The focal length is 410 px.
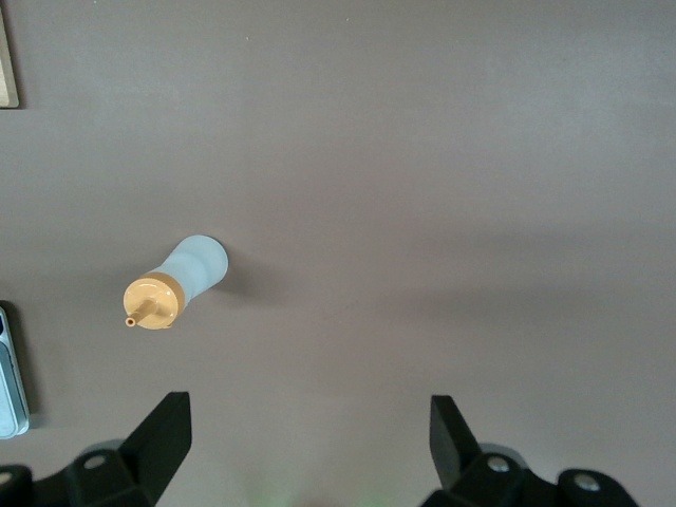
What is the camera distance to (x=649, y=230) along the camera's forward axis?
53.2 centimetres

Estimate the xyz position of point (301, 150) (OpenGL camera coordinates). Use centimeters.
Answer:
(-4.8, 12.9, -50.5)

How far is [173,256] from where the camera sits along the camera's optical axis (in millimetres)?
470

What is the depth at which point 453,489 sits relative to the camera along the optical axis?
3.66 inches

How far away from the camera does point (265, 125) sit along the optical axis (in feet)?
1.632

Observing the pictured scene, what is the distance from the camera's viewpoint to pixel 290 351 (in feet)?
1.890

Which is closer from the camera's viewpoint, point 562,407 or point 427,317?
point 427,317

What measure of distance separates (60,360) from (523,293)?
65.8cm

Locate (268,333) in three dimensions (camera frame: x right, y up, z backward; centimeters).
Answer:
(-10.0, -10.9, -56.9)

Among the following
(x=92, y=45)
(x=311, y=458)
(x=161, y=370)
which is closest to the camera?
(x=92, y=45)

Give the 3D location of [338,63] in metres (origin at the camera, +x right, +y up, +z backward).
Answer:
(-0.002, 0.226, -0.480)

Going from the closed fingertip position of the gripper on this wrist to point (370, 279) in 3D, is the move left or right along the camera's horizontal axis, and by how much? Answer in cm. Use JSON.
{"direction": "right", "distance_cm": 5.0}

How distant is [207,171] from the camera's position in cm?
51.2

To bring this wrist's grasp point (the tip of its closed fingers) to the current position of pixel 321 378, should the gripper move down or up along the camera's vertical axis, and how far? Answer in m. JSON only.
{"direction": "down", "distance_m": 0.118}

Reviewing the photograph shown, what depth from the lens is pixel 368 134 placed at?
1.642 feet

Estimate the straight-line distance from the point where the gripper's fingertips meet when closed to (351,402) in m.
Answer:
0.463

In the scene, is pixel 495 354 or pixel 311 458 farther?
pixel 311 458

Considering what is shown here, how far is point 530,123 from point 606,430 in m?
0.473

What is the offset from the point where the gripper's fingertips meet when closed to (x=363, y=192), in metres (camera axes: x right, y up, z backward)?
(0.040, 0.139, -0.355)

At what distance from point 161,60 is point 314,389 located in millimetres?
472

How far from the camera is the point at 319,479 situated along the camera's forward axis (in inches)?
24.94

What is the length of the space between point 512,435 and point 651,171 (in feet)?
1.359

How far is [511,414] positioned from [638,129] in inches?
16.59

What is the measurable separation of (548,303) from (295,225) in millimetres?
361

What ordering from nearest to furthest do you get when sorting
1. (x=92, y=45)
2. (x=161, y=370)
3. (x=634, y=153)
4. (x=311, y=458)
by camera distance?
(x=92, y=45), (x=634, y=153), (x=161, y=370), (x=311, y=458)

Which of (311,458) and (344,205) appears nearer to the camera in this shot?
(344,205)

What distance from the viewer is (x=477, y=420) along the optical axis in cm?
60.6
